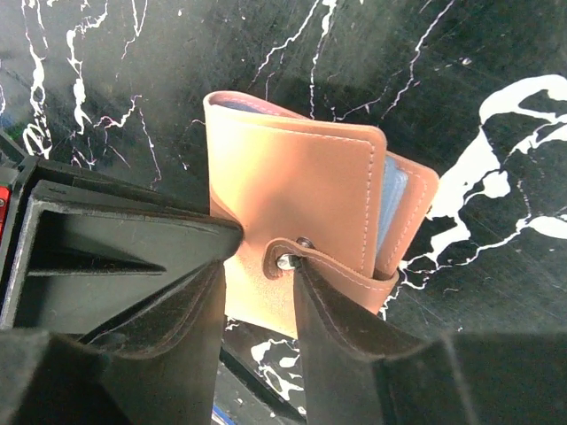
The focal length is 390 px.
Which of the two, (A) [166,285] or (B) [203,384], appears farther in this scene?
(A) [166,285]

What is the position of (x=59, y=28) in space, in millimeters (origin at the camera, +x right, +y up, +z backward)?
(-107, 88, -177)

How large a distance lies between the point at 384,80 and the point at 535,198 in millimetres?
54

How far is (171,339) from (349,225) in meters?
0.070

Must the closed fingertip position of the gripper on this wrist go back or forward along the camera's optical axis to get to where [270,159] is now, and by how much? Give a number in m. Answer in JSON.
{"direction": "back", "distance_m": 0.022}

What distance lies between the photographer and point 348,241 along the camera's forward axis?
5.05 inches

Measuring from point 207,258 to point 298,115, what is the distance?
0.218 feet

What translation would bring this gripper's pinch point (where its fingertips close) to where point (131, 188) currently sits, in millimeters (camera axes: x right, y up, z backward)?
(-52, 30, -3)

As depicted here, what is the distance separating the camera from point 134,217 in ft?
0.425

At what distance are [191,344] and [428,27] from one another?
10.0cm

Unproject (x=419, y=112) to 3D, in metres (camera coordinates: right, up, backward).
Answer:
(0.040, 0.029, -0.114)

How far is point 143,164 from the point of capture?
0.196 m

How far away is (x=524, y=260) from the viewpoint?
0.394 feet

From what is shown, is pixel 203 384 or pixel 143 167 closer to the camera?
pixel 203 384

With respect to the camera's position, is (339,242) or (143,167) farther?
(143,167)

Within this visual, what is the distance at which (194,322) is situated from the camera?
3.50 inches

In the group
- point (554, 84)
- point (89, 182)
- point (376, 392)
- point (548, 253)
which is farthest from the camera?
point (89, 182)

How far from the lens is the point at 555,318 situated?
0.124 m

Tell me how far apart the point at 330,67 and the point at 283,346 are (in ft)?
0.494

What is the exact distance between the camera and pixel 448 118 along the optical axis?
11.1 cm

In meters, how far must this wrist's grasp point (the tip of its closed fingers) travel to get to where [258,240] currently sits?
0.010

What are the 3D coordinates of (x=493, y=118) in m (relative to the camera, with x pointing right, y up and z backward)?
(0.056, 0.025, -0.105)

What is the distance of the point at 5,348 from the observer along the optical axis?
3.2 cm

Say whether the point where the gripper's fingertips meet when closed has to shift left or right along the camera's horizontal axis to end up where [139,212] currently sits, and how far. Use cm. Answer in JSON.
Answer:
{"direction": "left", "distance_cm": 4.1}

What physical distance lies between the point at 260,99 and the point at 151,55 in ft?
0.179

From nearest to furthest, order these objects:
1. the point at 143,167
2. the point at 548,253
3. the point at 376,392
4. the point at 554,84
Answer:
the point at 376,392
the point at 554,84
the point at 548,253
the point at 143,167

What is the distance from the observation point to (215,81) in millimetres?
146
